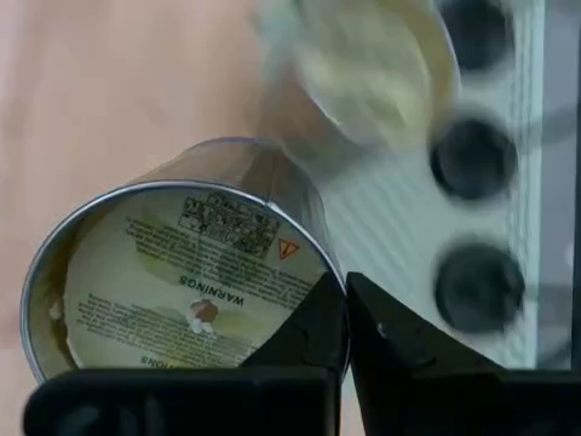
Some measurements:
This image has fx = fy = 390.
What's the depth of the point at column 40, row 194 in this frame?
Looks like 33.6cm.
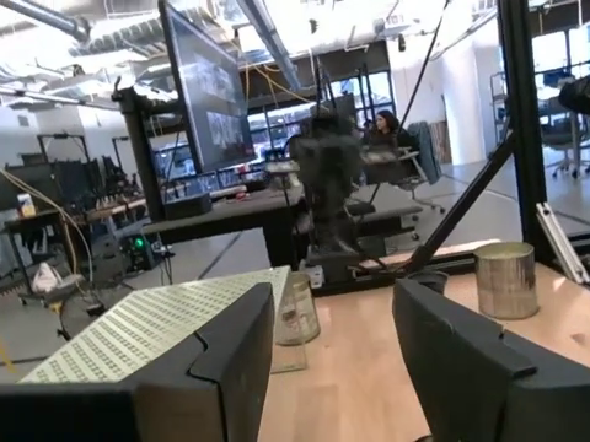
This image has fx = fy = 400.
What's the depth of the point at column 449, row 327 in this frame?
Looks like 7.6cm.
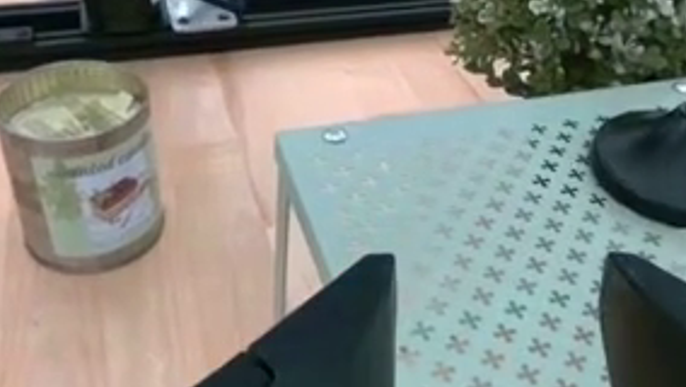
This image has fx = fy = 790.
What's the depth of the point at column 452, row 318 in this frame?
Looks like 24.4cm.
